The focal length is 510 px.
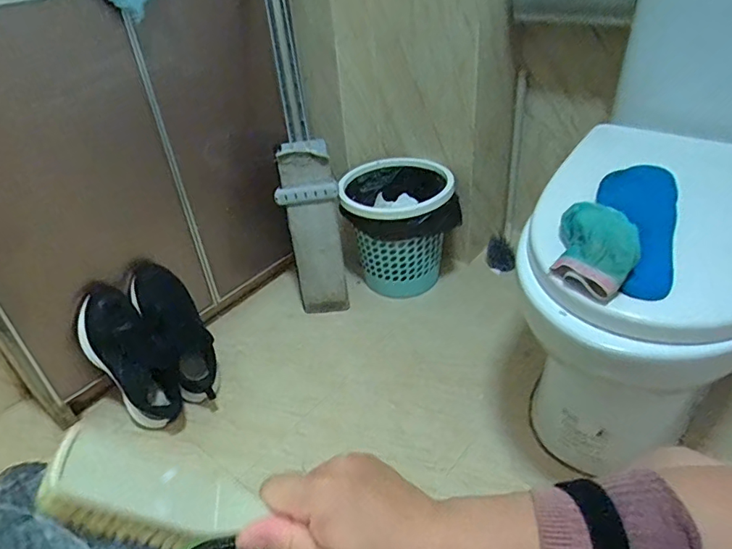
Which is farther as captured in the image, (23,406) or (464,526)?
(23,406)

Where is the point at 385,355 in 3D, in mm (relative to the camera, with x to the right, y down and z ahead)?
(42, 179, 1117)

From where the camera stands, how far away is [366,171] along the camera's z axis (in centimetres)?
123.2

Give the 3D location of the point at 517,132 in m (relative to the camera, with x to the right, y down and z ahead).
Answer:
(0.370, -0.345, 1.231)

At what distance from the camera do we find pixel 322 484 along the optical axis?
29.9 cm

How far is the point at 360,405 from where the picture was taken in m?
1.008

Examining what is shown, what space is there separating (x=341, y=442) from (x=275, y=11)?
841 millimetres

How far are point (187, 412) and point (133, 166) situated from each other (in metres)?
0.501

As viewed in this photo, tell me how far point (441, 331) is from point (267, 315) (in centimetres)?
41.8

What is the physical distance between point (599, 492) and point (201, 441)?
834 millimetres

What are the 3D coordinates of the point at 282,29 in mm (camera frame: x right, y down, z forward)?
(-168, -491, 1011)

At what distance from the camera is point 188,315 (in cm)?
104.5

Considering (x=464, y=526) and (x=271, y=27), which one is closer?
(x=464, y=526)

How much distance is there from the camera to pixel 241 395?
41.60 inches

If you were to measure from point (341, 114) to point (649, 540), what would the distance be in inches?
41.30

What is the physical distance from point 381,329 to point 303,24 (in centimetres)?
70.0

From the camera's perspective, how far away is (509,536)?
0.294 metres

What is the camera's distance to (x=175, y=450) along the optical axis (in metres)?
0.957

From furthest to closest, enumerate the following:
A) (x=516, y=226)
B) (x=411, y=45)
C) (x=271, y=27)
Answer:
(x=516, y=226), (x=411, y=45), (x=271, y=27)

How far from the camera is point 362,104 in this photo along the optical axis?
3.955 ft

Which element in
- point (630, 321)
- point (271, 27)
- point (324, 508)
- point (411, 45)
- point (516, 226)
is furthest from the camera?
point (516, 226)

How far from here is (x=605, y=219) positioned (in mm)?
608

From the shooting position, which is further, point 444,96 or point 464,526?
point 444,96
